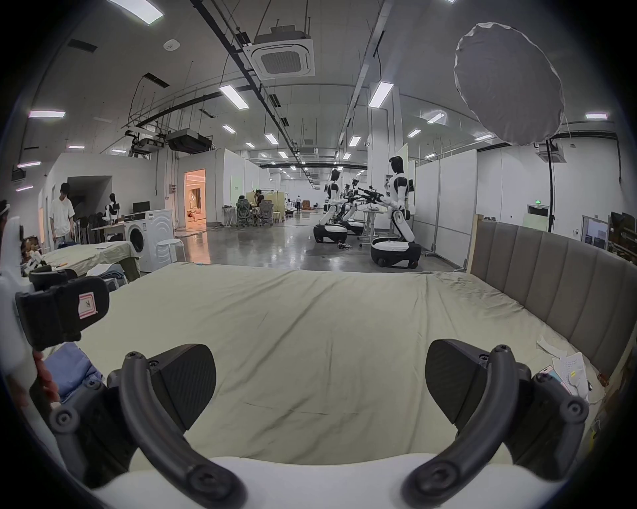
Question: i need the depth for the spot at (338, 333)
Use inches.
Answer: 19.7

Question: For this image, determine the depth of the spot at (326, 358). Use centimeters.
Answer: 40.5

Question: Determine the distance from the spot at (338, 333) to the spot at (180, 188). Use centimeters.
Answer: 881.7

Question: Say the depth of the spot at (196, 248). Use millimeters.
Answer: 3681

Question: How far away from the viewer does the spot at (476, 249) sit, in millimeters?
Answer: 904

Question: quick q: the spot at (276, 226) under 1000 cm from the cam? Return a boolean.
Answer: True

